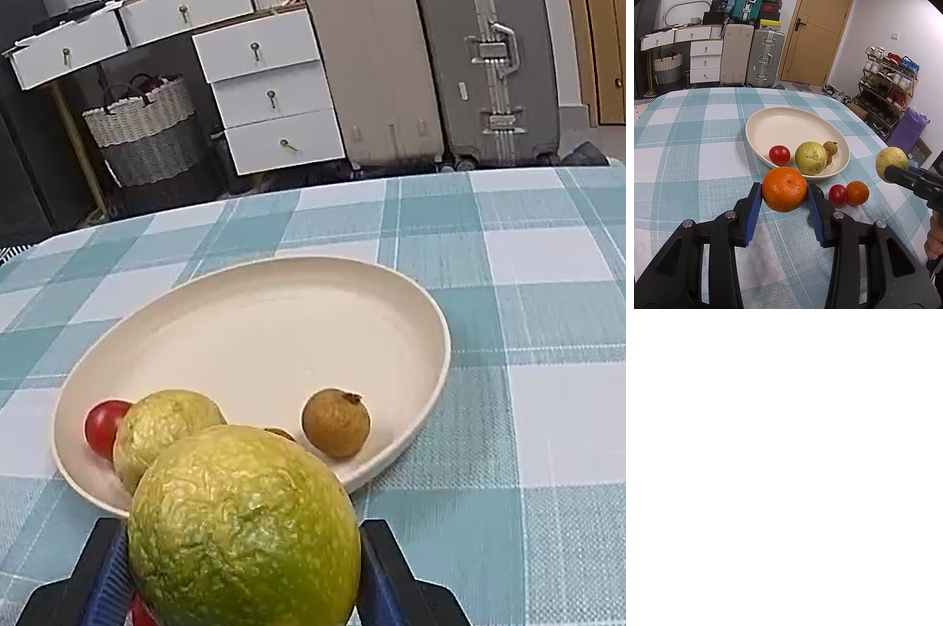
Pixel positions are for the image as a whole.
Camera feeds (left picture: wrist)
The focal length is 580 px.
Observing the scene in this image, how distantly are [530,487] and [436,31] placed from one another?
1.772m

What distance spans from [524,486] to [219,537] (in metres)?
0.172

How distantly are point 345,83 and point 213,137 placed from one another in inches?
23.60

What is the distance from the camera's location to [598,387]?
265mm

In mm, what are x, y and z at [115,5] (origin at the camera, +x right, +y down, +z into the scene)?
(-636, -1088, 1719)

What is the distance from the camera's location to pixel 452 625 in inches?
3.15

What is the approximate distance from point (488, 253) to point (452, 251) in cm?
2.6

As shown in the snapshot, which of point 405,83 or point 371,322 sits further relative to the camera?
point 405,83

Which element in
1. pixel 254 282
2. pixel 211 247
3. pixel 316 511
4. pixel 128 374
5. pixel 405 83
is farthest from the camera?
pixel 405 83

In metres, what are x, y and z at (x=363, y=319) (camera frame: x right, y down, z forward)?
(0.030, 0.004, 0.341)

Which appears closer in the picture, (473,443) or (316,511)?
(316,511)

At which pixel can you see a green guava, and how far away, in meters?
(245,543), 0.094 meters

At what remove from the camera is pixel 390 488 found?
240 millimetres

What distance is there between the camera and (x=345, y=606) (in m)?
0.099

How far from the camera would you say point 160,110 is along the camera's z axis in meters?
2.012

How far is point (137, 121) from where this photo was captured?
6.523ft

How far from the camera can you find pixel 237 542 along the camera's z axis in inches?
3.70

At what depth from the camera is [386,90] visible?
1855 mm
